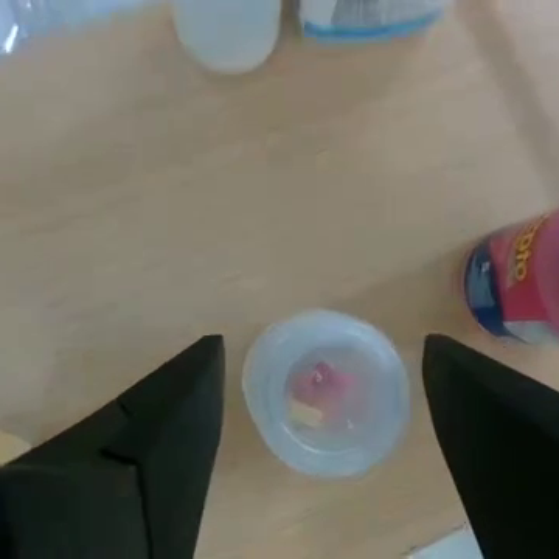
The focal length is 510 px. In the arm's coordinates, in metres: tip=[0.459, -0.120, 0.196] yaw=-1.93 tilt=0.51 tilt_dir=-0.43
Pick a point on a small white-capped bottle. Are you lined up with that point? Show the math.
Small white-capped bottle: pixel (227, 28)
Going straight down, the gripper lands at: (317, 358)
Gap right in the picture ≈ -0.027 m
Gap up in the picture ≈ 0.090 m
Picture right, in the arm's axes = (cos(yaw), sin(yaw)) = (cos(-1.93), sin(-1.93)) = (-0.352, -0.936)
Picture up, in the arm's axes = (-sin(yaw), cos(yaw)) = (0.936, -0.352)
Move = gap right * picture right + gap up * picture up = -0.027 * (-0.352, -0.936) + 0.090 * (0.936, -0.352) = (0.094, -0.006) m
New position = tip + move = (0.459, -0.120) + (0.094, -0.006) = (0.553, -0.126) m
Length of the move = sqrt(0.094^2 + (-0.006)^2) = 0.094 m
Lined up (within 0.02 m)? 0.094 >= 0.02, so no
